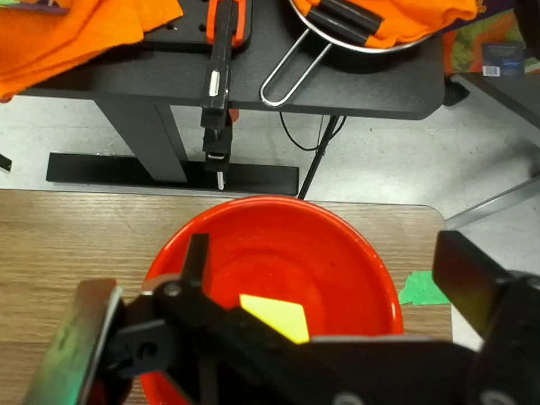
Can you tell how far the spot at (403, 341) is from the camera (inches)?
3.9 inches.
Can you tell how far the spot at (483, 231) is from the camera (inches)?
42.4 inches.
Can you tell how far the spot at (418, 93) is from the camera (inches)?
13.7 inches.
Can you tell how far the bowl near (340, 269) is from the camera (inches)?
11.4 inches.
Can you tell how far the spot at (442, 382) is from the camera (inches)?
3.4 inches.
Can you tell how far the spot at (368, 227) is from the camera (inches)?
12.9 inches.
